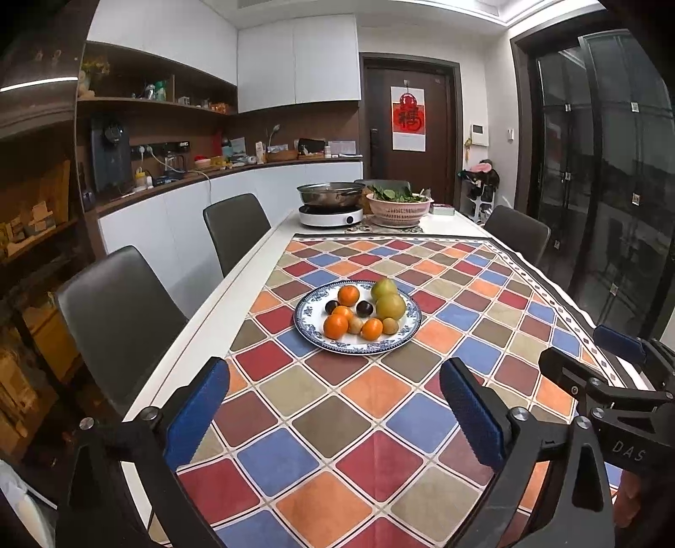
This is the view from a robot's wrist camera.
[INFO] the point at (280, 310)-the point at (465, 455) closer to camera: the point at (465, 455)
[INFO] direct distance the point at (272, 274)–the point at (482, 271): 53 cm
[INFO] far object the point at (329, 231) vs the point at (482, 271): the point at (329, 231)
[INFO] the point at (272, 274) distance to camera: 62 cm
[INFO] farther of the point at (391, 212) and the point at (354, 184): the point at (354, 184)
